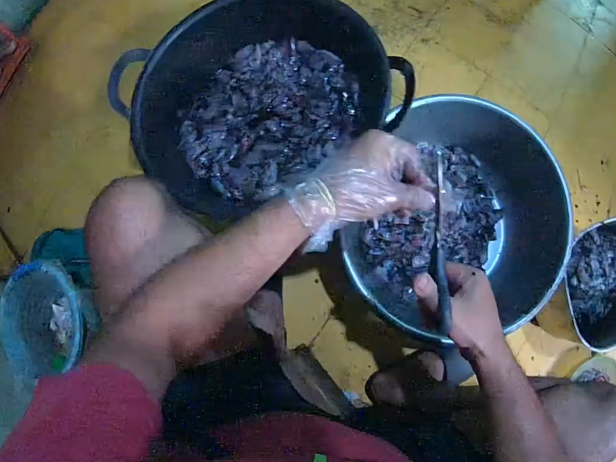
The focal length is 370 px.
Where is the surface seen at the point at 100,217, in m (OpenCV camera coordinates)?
(-0.231, -0.013, 0.362)

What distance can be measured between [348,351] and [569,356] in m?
0.54

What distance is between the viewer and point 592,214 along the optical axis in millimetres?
704

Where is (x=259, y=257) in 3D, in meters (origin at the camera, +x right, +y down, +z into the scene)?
(-0.043, 0.023, 0.324)

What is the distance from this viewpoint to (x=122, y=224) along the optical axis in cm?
35.2

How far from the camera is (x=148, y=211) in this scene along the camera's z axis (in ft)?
1.17

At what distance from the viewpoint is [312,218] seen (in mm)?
316

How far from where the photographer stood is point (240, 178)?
0.60m

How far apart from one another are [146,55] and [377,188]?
48.4cm

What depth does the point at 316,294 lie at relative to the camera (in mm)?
769

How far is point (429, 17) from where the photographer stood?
0.81 m

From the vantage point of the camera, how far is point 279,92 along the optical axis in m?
0.65

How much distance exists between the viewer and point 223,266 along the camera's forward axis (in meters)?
0.31

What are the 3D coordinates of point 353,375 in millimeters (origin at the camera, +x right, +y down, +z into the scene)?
(92, 305, 727)

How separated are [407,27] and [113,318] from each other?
90.7 centimetres
